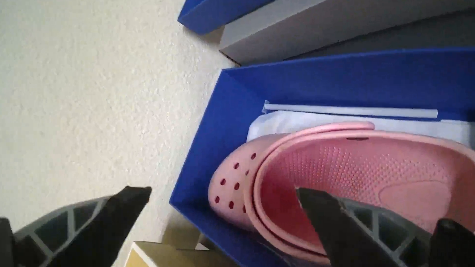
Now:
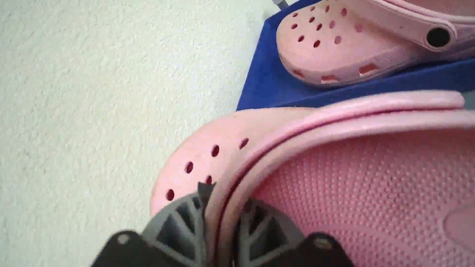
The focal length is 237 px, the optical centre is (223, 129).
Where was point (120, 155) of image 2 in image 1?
[50, 54]
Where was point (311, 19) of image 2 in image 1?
out of view
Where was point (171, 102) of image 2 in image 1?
[105, 4]
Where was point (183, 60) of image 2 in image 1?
out of view
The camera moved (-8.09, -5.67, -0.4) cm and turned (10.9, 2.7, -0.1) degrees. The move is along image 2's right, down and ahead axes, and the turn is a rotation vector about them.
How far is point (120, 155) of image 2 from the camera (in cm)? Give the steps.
Match in image 1: (50, 54)
Lens distortion: too large to triangulate
Depth: about 21.3 cm
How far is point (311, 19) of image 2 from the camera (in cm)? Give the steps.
Match in image 1: out of view, so can't triangulate
Depth: about 23.8 cm
